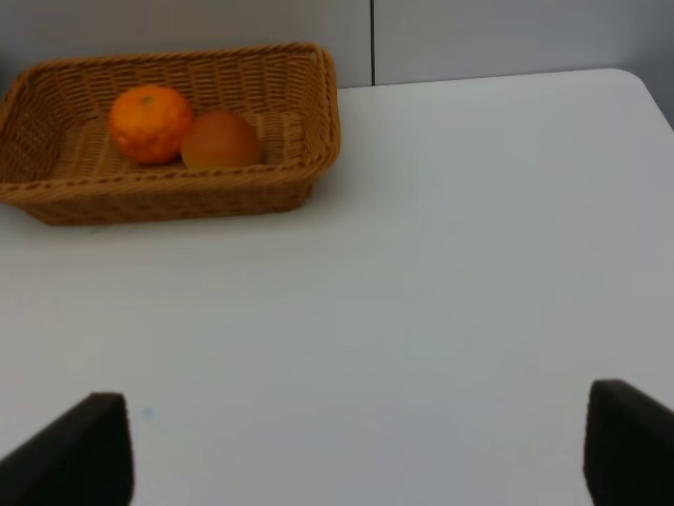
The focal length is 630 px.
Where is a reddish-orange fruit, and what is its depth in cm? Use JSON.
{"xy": [222, 140], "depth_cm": 52.9}
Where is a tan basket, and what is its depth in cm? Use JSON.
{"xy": [159, 194], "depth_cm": 50.5}
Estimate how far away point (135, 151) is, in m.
0.56
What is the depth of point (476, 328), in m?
0.46
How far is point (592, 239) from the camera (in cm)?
50.6
